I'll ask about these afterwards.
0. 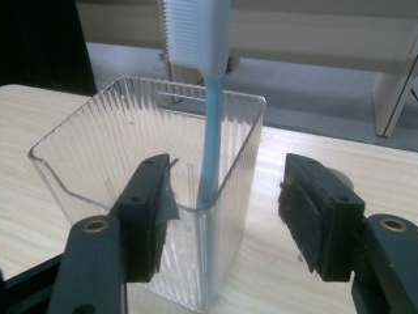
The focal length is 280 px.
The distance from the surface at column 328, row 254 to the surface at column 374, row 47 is 136cm.
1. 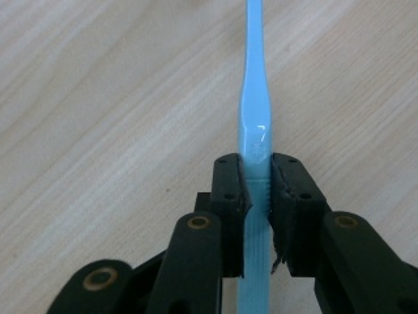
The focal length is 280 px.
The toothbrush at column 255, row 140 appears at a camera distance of 9cm.
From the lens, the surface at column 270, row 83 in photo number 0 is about 191cm away.
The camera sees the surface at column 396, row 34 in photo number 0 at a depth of 112cm.
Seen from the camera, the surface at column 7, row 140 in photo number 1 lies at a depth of 14cm.
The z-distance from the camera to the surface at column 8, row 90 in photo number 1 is 14cm.
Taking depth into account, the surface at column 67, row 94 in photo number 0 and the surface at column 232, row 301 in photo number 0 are 41cm apart.
